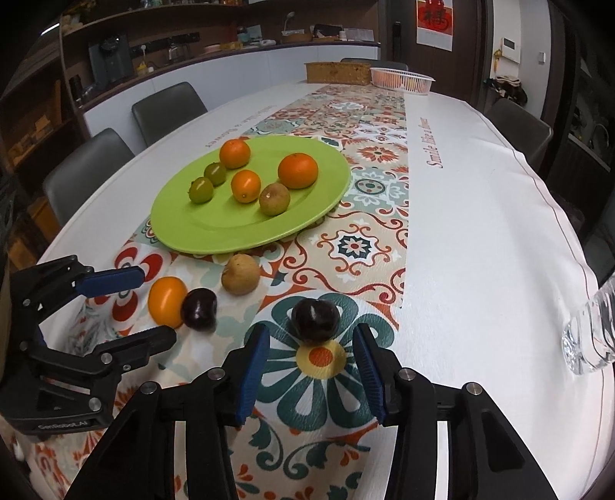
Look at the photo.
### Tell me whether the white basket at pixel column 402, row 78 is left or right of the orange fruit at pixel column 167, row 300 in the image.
Right.

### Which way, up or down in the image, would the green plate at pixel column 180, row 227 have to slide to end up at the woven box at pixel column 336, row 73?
Up.

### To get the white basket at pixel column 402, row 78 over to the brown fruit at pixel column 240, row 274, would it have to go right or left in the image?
Left.

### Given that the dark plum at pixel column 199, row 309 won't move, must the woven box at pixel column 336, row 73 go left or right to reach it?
Left.

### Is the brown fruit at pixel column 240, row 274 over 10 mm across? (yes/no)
Yes.

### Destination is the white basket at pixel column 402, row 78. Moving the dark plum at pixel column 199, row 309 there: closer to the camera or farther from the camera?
Farther.

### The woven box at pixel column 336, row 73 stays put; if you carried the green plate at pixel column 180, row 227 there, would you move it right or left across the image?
Right.

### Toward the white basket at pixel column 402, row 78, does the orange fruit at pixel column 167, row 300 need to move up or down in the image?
Up.

